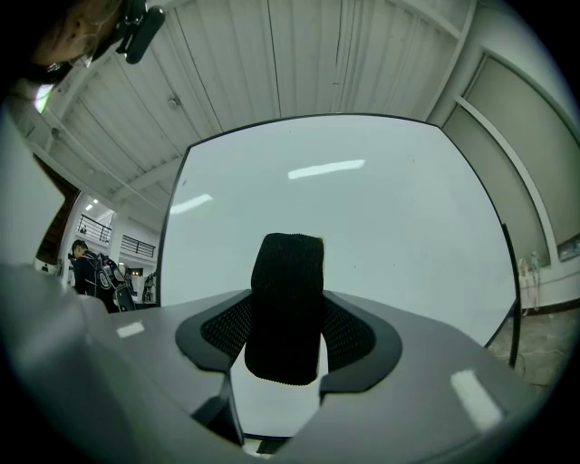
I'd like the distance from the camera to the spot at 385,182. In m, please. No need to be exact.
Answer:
Depth: 0.25 m.
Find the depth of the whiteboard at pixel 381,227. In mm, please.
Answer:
That's 224 mm.
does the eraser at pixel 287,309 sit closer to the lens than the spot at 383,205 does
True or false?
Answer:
true
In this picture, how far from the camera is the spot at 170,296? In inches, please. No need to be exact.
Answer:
Depth: 9 in.
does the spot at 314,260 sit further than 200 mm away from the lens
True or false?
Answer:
false
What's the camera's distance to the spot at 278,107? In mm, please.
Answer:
Estimated at 1124 mm.
